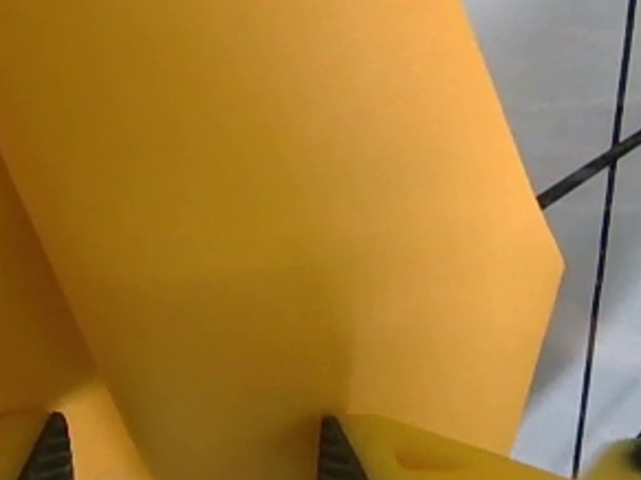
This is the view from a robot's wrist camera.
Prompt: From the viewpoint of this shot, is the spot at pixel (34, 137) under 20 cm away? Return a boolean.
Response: true

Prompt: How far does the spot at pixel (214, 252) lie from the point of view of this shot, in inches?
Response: 3.4 in

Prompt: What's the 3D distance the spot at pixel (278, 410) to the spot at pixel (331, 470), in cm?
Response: 1.0 cm

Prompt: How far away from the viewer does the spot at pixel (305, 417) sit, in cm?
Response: 10.2 cm

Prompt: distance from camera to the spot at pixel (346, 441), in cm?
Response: 8.6 cm

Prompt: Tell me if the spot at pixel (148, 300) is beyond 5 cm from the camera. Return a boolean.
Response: true

